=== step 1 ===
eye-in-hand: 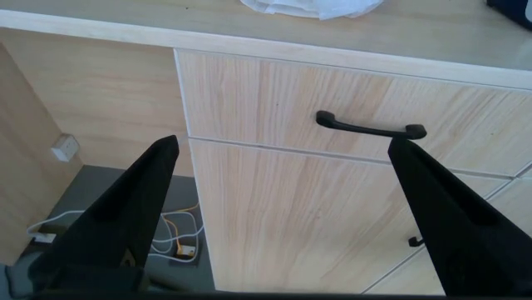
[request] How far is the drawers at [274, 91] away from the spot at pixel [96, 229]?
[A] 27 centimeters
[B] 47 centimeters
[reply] [A]
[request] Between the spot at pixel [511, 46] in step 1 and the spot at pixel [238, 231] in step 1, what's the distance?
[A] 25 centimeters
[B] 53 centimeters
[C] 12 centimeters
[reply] [B]
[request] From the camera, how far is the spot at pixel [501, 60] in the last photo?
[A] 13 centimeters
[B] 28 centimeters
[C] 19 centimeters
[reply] [B]
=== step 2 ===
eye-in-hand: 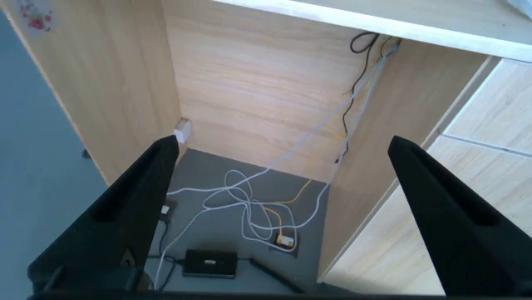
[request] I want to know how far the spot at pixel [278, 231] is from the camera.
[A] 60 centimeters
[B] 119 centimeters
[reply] [B]
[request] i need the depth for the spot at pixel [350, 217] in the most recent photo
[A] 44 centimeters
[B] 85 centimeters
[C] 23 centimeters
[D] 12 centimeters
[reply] [B]
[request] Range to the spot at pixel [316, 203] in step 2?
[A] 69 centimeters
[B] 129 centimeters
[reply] [B]
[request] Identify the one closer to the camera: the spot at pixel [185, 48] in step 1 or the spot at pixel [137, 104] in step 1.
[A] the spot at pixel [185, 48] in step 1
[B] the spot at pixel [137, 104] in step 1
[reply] [A]
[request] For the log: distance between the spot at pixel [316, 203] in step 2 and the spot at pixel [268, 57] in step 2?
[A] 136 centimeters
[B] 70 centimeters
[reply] [B]
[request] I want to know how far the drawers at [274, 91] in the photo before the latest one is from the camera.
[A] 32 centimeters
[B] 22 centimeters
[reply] [A]
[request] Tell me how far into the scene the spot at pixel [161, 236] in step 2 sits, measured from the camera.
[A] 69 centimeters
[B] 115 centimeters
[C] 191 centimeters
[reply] [B]
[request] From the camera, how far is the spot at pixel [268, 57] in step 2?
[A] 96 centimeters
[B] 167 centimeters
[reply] [A]
